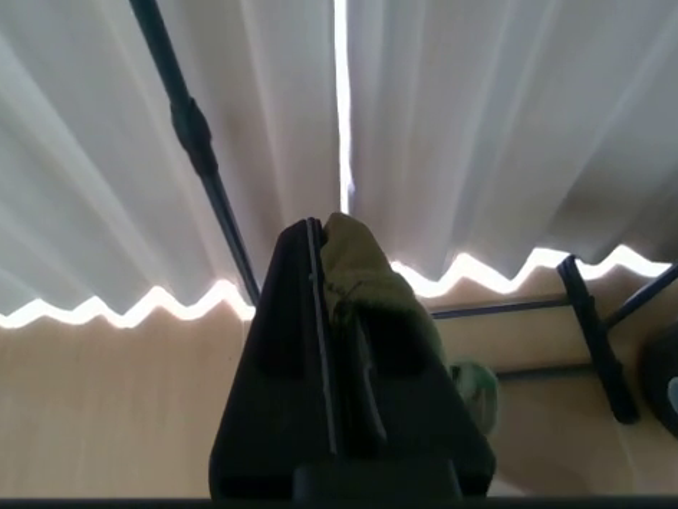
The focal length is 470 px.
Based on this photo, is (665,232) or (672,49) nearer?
(672,49)

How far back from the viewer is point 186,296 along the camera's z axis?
3.743 ft

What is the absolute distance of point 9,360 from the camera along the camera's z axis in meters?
1.179

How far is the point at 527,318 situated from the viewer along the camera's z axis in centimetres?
117.8

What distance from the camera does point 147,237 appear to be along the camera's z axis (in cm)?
88.0

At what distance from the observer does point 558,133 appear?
2.536ft

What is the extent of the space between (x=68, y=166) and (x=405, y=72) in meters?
0.546

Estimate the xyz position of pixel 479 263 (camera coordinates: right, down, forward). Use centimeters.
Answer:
(33.4, 2.2, 119.2)

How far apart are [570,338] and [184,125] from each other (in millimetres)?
1041

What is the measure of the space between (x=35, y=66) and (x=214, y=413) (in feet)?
2.736

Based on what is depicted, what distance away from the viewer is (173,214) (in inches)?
34.73

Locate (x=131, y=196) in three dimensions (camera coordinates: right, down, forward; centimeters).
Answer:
(-35.7, -10.1, 77.9)

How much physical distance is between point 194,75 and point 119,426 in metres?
0.899

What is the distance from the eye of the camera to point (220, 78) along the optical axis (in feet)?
1.991

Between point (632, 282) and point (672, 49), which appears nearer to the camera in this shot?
point (672, 49)

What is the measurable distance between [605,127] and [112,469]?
47.53 inches

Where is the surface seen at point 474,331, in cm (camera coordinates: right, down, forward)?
(31.8, 18.3, 116.8)

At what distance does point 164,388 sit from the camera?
1.131m

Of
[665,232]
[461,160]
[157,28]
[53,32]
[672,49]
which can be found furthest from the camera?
[665,232]

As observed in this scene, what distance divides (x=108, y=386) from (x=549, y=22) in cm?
117.0

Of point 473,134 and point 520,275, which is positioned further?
point 520,275

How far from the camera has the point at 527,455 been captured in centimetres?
103.9

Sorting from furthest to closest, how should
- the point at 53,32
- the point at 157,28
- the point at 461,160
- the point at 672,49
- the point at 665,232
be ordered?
the point at 665,232 → the point at 461,160 → the point at 672,49 → the point at 53,32 → the point at 157,28
